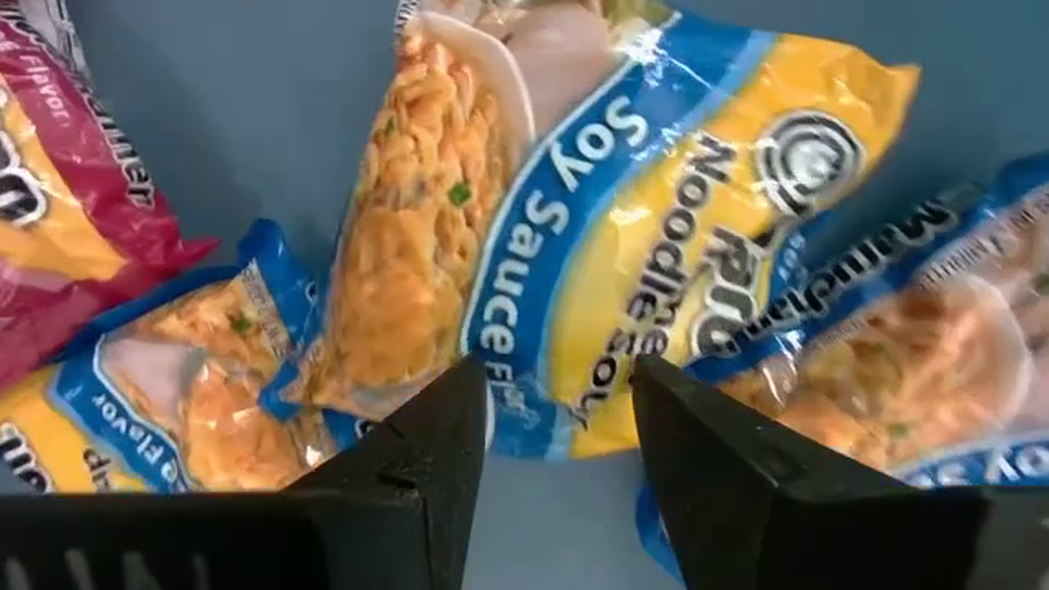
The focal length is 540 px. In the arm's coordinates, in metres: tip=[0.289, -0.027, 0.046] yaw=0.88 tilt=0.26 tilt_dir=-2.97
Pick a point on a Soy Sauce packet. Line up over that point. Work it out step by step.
Soy Sauce packet: at (607, 261)
Where the gripper would land: (577, 380)
Offset right in the picture: about 0.005 m
Offset up in the picture: about 0.025 m
Picture right, in the arm's axes = (cos(yaw), sin(yaw)) = (cos(0.88), sin(0.88)) = (0.637, 0.771)
Picture up, in the arm's axes = (-sin(yaw), cos(yaw)) = (-0.771, 0.637)
Move = offset right * picture right + offset up * picture up = 0.005 * (0.637, 0.771) + 0.025 * (-0.771, 0.637) = (-0.016, 0.020) m
New position = tip + move = (0.289, -0.027) + (-0.016, 0.020) = (0.273, -0.007) m
Length of the move = sqrt((-0.016)^2 + 0.020^2) = 0.026 m
Already lined up (within 0.02 m)? 0.026 >= 0.02, so no
